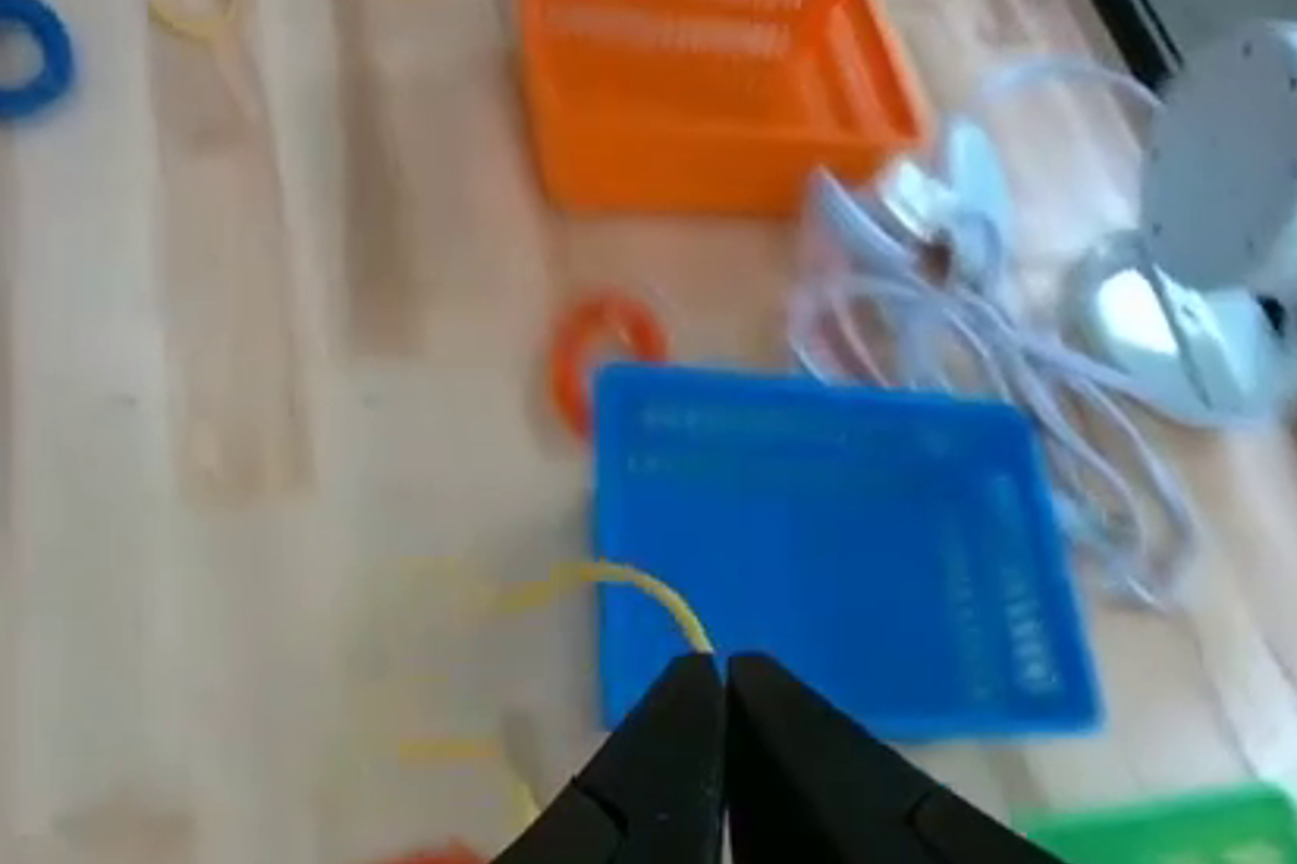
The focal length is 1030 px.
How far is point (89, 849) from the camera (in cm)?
26.9
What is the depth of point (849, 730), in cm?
8.6
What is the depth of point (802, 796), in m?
0.075
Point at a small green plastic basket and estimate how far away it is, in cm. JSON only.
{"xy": [1204, 853], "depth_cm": 33.2}
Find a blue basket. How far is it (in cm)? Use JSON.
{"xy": [833, 513], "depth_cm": 37.4}
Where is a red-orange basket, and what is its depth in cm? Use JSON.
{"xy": [717, 86], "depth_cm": 45.6}
